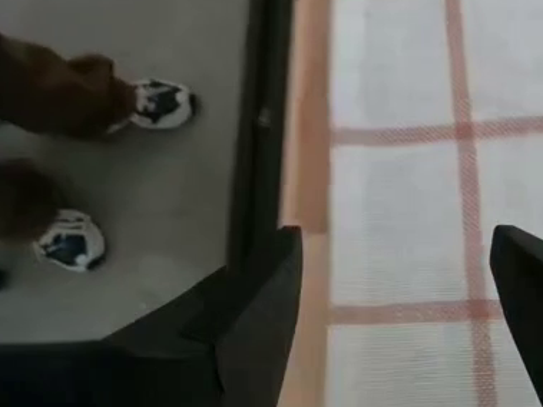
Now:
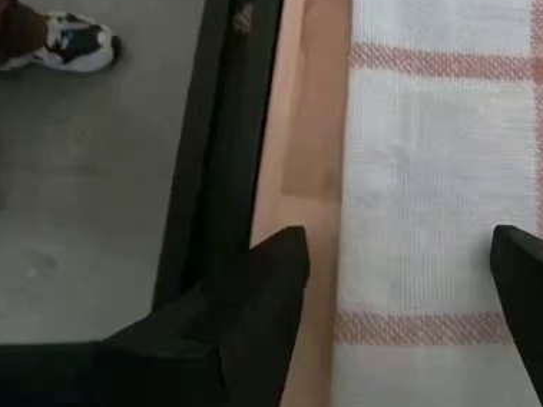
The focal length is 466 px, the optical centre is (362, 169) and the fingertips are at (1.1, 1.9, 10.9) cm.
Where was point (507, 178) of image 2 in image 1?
[441, 210]
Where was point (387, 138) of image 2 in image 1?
[358, 191]
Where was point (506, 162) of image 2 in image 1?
[439, 199]
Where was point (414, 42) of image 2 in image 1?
[372, 123]
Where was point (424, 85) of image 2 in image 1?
[381, 152]
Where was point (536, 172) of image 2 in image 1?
[461, 204]
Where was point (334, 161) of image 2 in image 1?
[325, 210]
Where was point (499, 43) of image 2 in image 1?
[431, 117]
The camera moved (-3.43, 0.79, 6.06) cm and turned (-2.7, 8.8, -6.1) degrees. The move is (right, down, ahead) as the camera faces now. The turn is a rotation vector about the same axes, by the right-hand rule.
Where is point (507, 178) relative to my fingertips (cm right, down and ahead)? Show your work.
Same point in image 1: (441, 210)
Lens distortion: small
With the camera's turn undone = (441, 210) rotated by (2.7, -8.8, 6.1) degrees = (365, 192)
Disparity in x = 365 − 507 = -142 px
Pixels from centre = 365 − 362 = 3 px
Depth = (focal length × move right − pixels from centre × move ahead) / disparity = (466 × (-3.43) − 3 × 6.06) / (-142) = (-1598.38 − 18.18) / (-142) = -1616.56 / (-142) = 11.4 cm
Right of the camera = (x − centre x) × depth / focal length = (507 − 362) × 11.4 / 466 = 3.5 cm
Down from the camera = (y − centre y) × depth / focal length = (178 − 169) × 11.4 / 466 = 0.2 cm
Offset = (right, down, depth) − fingertips = (3.5, 0.2, 11.4) − (1.1, 1.9, 10.9) = (2.4, -1.7, 0.5) cm
Would closing now pinch that exact spot? maybe
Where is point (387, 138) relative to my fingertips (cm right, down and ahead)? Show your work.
Same point in image 1: (358, 191)
Lens distortion: small
With the camera's turn undone = (358, 191) rotated by (2.7, -8.8, 6.1) degrees = (285, 165)
Disparity in x = 285 − 387 = -102 px
Pixels from centre = 285 − 362 = -77 px
Depth = (focal length × move right − pixels from centre × move ahead) / disparity = (466 × (-3.43) − (-77) × 6.06) / (-102) = (-1598.38 − (-466.62)) / (-102) = -1131.76 / (-102) = 11.1 cm
Right of the camera = (x − centre x) × depth / focal length = (387 − 362) × 11.1 / 466 = 0.6 cm
Down from the camera = (y − centre y) × depth / focal length = (138 − 169) × 11.1 / 466 = -0.7 cm
Offset = (right, down, depth) − fingertips = (0.6, -0.7, 11.1) − (1.1, 1.9, 10.9) = (-0.5, -2.6, 0.2) cm
Would closing now pinch that exact spot? no
